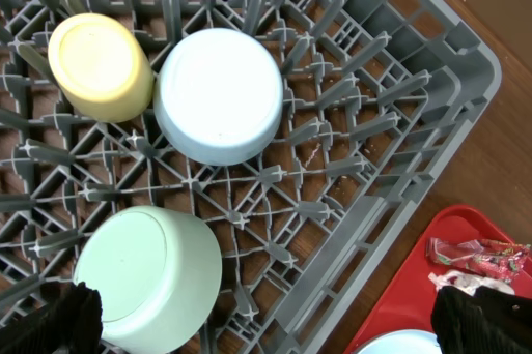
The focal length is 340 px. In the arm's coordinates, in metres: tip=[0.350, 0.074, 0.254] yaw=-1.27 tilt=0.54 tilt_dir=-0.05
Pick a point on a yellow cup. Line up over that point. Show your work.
Yellow cup: at (99, 63)
Where the gripper would land: (219, 239)
Gap right in the image ≈ -0.084 m
Gap up in the image ≈ 0.121 m
Image right, in the arm's axes = (cos(yaw), sin(yaw)) = (cos(-1.27), sin(-1.27)) = (0.296, -0.955)
Image up, in the arm's axes = (-sin(yaw), cos(yaw)) = (0.955, 0.296)
Move = gap right × image right + gap up × image up = -0.084 × (0.296, -0.955) + 0.121 × (0.955, 0.296) = (0.091, 0.116) m
New position = tip + move = (0.350, 0.074) + (0.091, 0.116) = (0.441, 0.190) m
Distance to move = √(0.091² + 0.116²) = 0.147 m
Already lined up (within 0.02 m)? 0.147 ≥ 0.02, so no
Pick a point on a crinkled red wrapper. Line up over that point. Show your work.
Crinkled red wrapper: at (493, 258)
Where the gripper would land: (219, 239)
Gap right in the image ≈ 0.335 m
Gap up in the image ≈ -0.035 m
Image right, in the arm's axes = (cos(yaw), sin(yaw)) = (cos(-1.27), sin(-1.27)) = (0.296, -0.955)
Image up, in the arm's axes = (-sin(yaw), cos(yaw)) = (0.955, 0.296)
Move = gap right × image right + gap up × image up = 0.335 × (0.296, -0.955) + (-0.035) × (0.955, 0.296) = (0.066, -0.330) m
New position = tip + move = (0.350, 0.074) + (0.066, -0.330) = (0.416, -0.256) m
Distance to move = √(0.066² + (-0.330)²) = 0.337 m
Already lined up (within 0.02 m)? 0.337 ≥ 0.02, so no
